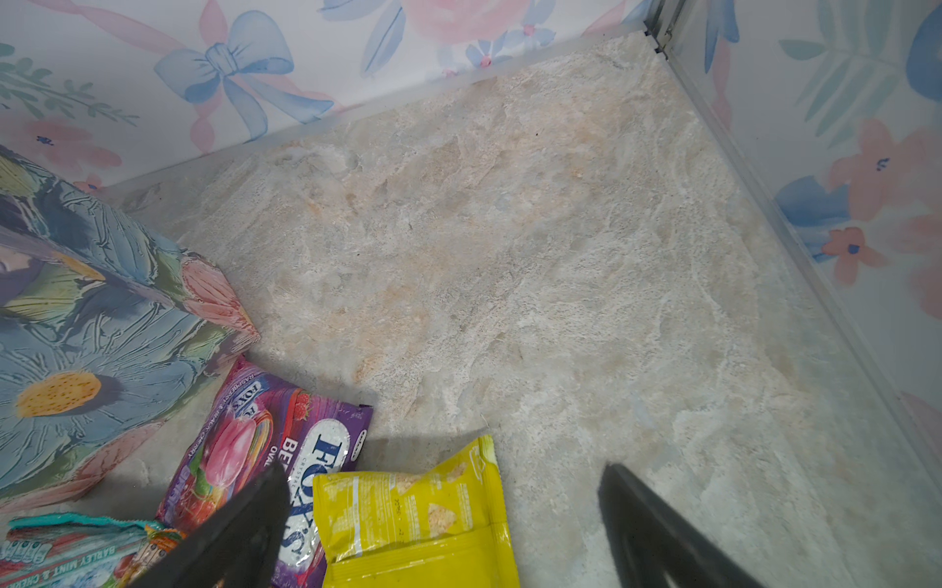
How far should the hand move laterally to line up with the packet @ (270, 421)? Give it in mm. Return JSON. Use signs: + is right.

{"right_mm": -141}

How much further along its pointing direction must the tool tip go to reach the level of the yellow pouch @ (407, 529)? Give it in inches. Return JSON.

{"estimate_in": 2.8}

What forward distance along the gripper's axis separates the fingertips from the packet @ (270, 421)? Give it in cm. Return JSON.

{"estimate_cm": 13.7}

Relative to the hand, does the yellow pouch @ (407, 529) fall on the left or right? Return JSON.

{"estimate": "left"}

